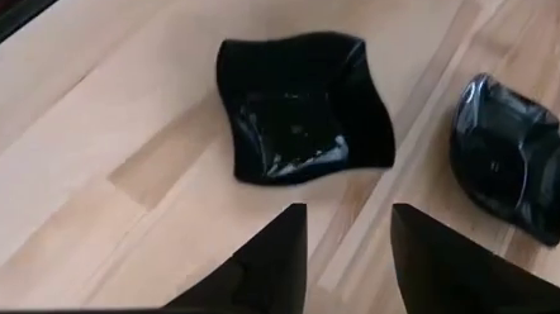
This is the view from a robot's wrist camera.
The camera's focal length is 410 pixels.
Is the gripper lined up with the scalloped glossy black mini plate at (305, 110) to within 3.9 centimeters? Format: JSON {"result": true}
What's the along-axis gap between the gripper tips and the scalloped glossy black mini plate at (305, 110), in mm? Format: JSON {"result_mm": 124}
